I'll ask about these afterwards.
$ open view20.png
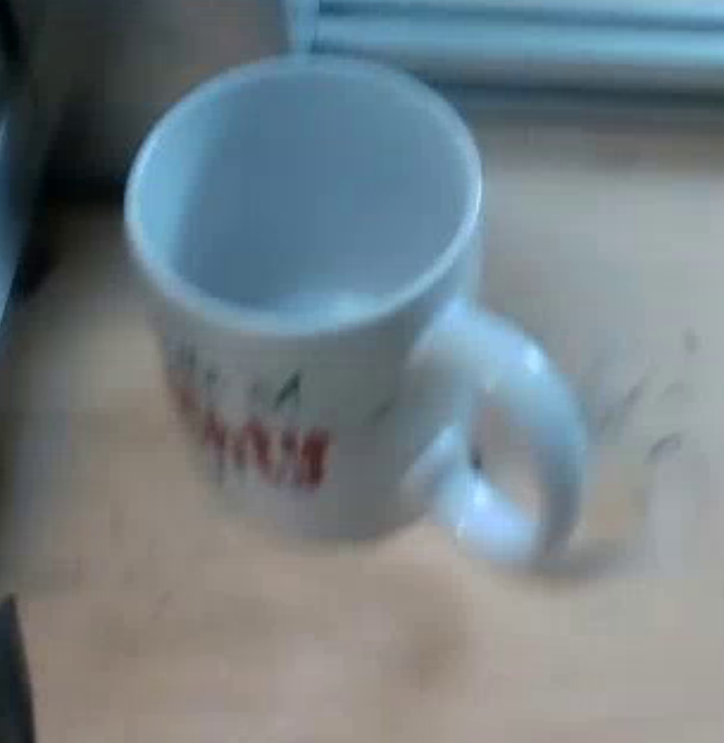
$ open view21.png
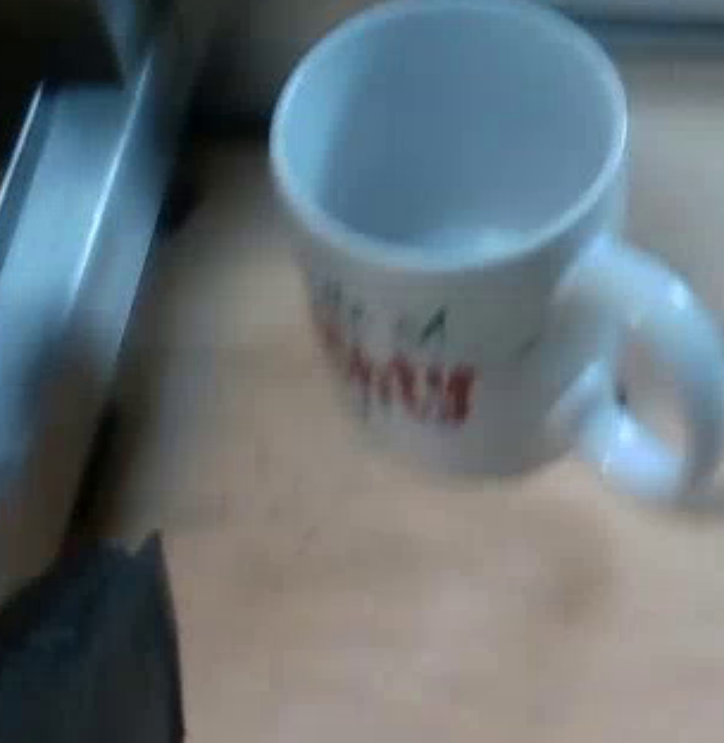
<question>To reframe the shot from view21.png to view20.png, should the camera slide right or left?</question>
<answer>Right</answer>
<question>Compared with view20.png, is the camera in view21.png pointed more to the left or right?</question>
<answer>Left</answer>
